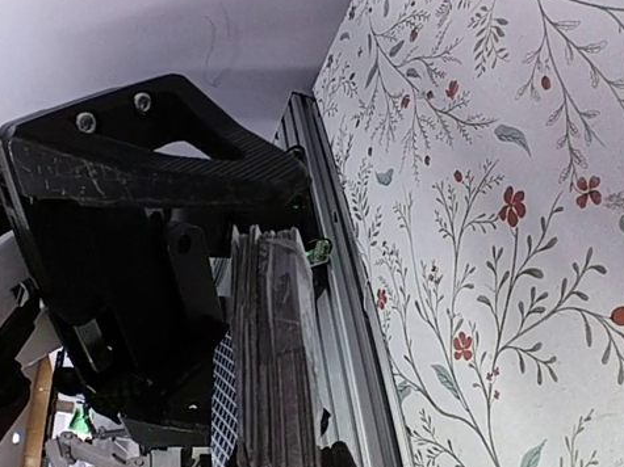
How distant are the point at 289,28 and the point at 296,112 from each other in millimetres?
112

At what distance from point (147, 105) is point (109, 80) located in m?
0.506

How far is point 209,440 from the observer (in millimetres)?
142

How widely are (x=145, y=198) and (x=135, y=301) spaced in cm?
6.9

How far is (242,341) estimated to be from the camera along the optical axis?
0.094 m

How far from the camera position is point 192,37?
524 mm

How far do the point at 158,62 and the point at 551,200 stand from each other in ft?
1.705

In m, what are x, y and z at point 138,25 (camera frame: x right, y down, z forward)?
(-0.218, -0.266, 0.498)

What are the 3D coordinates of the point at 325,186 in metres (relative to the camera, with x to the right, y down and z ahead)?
(0.013, -0.045, 0.431)

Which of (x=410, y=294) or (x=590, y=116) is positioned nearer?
(x=590, y=116)

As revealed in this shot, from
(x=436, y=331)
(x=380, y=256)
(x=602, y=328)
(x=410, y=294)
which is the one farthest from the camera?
(x=380, y=256)

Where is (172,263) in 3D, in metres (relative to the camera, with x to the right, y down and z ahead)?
(-0.053, 0.011, 0.164)

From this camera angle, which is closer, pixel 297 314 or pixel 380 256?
pixel 297 314

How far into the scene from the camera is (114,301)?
0.477 ft

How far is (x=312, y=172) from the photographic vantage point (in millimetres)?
471

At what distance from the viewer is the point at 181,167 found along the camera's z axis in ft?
0.322

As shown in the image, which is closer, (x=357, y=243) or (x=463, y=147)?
(x=463, y=147)

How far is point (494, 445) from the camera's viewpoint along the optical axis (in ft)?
0.608

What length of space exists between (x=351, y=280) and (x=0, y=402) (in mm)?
279

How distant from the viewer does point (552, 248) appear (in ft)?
0.589

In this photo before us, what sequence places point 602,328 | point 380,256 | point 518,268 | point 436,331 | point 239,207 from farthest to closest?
point 380,256 > point 436,331 > point 518,268 > point 602,328 > point 239,207

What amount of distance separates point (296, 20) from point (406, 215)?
0.354 m

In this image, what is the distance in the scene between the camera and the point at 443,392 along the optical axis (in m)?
0.230
